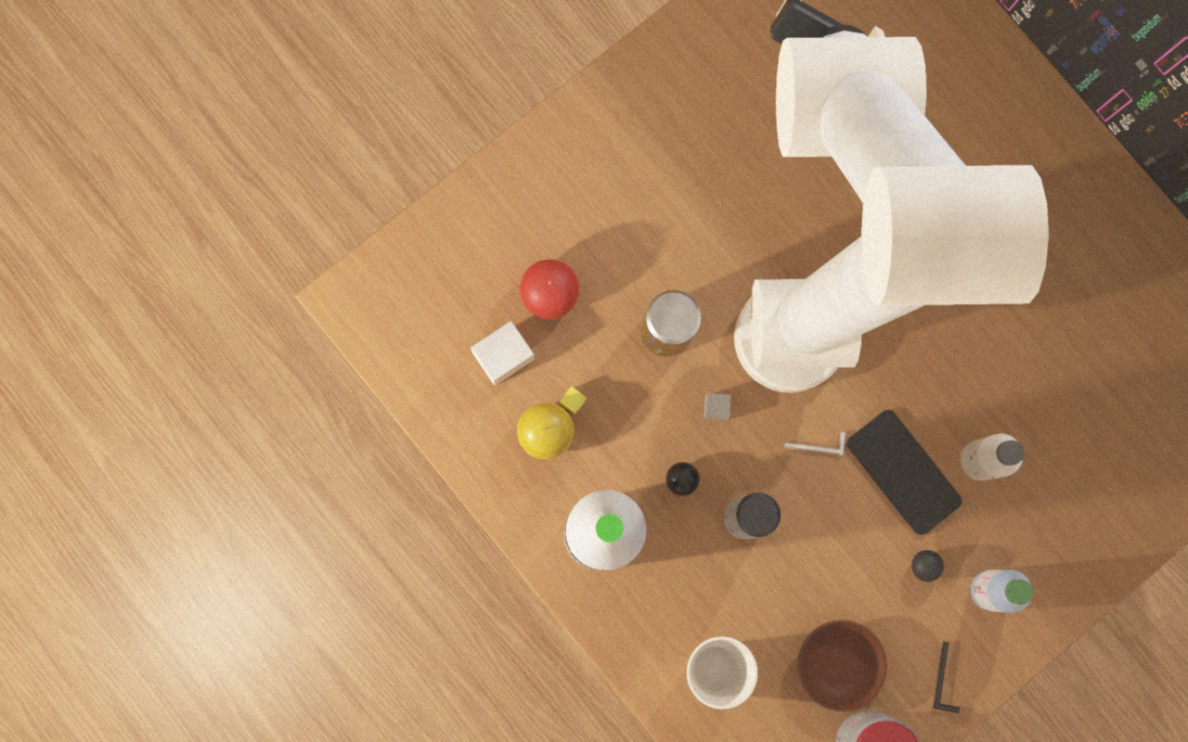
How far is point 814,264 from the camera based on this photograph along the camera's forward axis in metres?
1.992

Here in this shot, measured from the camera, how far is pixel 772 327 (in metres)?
1.801

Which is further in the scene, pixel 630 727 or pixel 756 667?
pixel 630 727

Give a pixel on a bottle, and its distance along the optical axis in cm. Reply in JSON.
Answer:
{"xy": [1001, 591], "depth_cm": 184.4}

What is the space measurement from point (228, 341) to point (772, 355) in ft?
4.334

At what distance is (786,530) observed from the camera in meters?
1.947

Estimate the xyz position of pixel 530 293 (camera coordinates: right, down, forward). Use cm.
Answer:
(-7.9, -9.6, 191.3)

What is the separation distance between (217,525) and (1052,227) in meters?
1.550

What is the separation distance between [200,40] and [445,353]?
122.1 cm

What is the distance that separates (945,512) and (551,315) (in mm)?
555

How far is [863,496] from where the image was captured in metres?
1.956

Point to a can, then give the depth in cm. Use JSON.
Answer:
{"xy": [752, 516], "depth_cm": 181.4}

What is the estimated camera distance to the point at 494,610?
9.062 feet

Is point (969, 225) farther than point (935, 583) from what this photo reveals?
No

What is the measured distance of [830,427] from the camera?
1966mm

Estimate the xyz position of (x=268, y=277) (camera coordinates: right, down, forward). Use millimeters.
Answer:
(-596, -171, 2825)

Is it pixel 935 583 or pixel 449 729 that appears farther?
pixel 449 729

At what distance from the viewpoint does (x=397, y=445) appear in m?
2.794

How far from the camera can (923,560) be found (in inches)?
75.27
